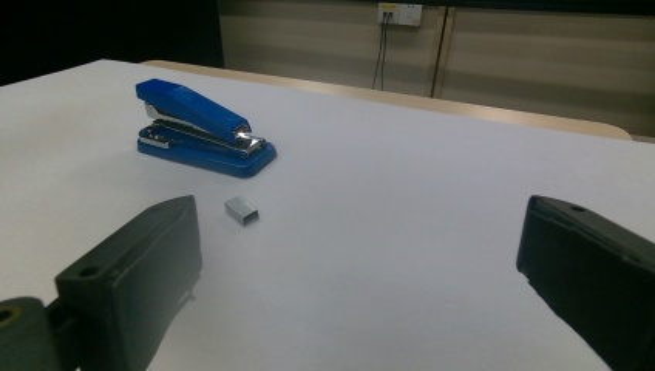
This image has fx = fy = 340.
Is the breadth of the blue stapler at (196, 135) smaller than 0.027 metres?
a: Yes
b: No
b
